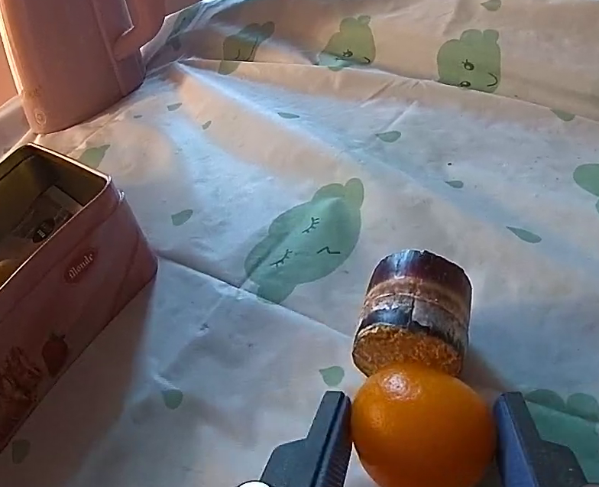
Between the spot at pixel (299, 14) and the spot at pixel (497, 442), the one lying at greater depth is the spot at pixel (299, 14).
Between the spot at pixel (532, 355) and the spot at pixel (268, 124), the one lying at greater depth is the spot at pixel (268, 124).
Between the spot at pixel (357, 196) and the spot at pixel (280, 111), the one lying at greater depth is the spot at pixel (280, 111).
The estimated distance from the spot at pixel (268, 124) to the spot at pixel (532, 355) is 20.1cm.
